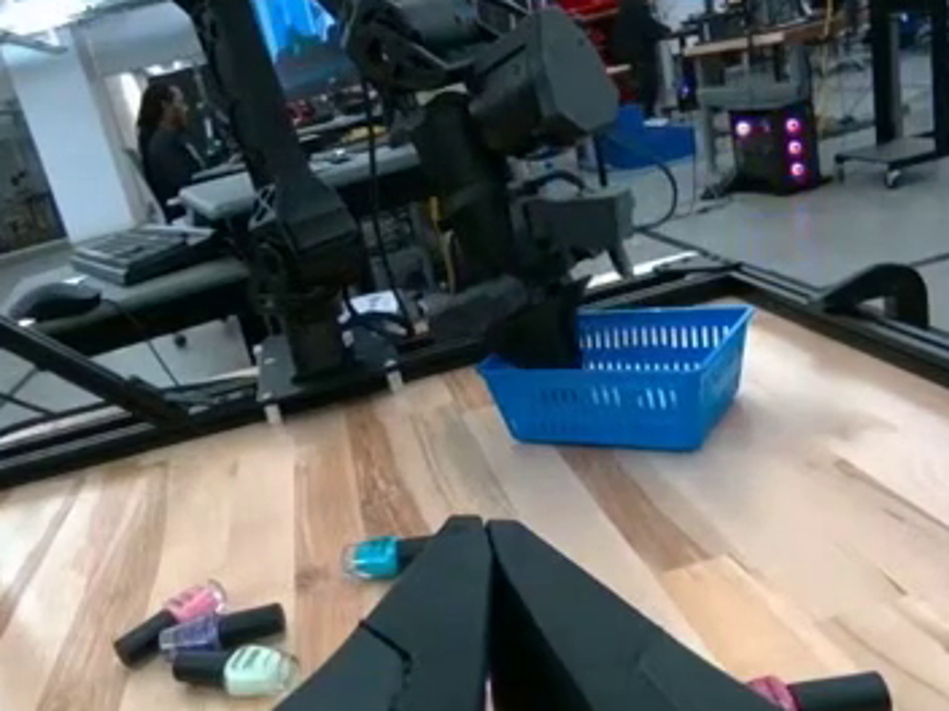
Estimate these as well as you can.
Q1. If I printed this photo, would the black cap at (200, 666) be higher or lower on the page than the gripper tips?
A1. Lower

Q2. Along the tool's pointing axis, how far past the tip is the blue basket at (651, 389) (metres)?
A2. 0.384 metres

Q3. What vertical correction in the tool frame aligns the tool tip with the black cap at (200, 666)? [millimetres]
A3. 206 millimetres down

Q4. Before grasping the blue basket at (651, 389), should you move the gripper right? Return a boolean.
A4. True

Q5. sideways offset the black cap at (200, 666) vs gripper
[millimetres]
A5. 108 millimetres left

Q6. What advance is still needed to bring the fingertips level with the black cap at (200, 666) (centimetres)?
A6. 24.6 centimetres

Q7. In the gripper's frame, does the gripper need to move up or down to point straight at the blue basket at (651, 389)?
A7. Down

